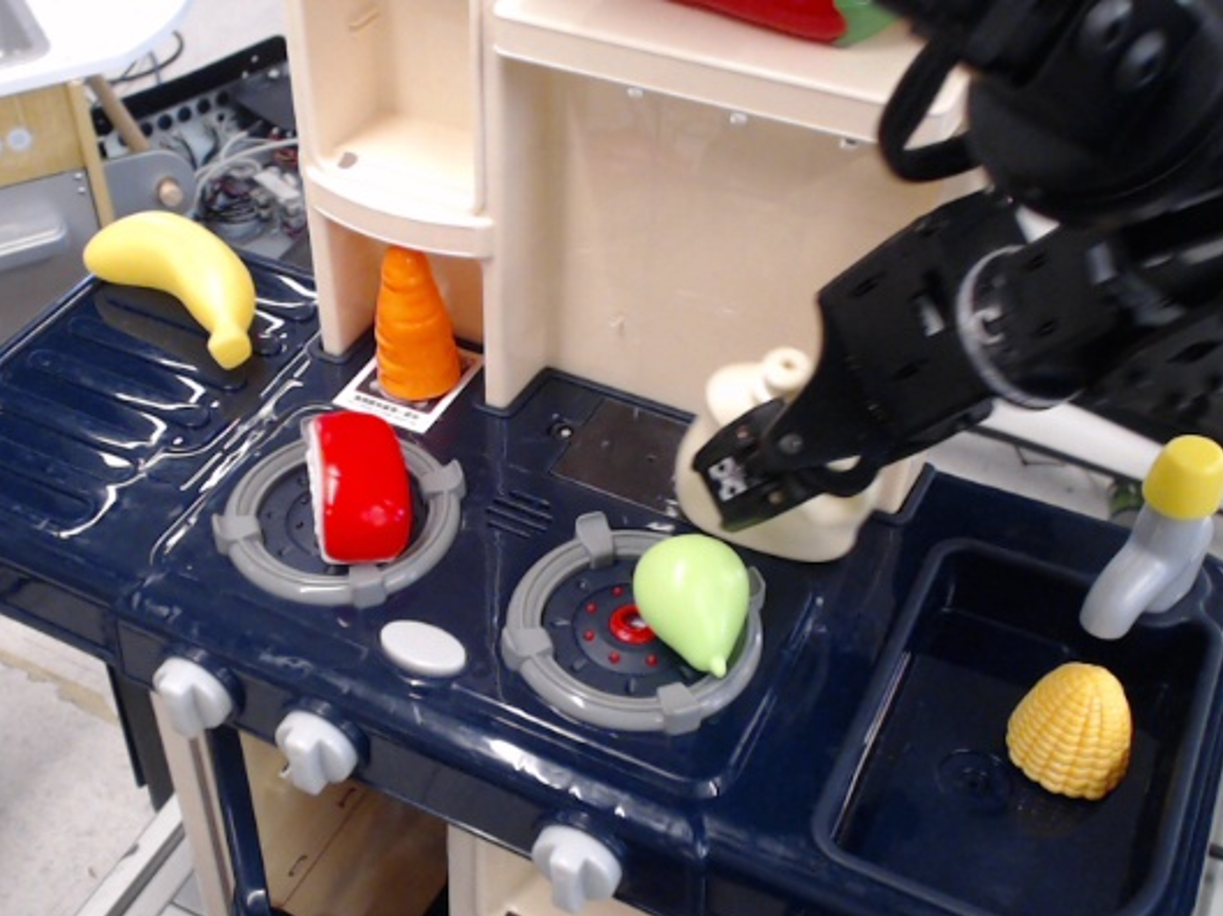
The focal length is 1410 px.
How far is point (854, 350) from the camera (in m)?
0.37
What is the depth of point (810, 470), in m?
0.37
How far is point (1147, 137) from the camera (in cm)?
21.7
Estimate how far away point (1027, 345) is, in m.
0.33
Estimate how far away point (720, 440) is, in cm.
39.4
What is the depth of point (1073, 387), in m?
0.34
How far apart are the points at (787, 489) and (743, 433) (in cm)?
2.0
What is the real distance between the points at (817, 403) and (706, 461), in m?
0.05
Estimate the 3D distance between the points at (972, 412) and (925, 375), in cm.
5.9
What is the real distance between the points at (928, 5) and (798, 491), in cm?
17.5
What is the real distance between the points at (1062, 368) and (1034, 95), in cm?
13.9
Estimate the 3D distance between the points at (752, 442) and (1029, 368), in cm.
7.8
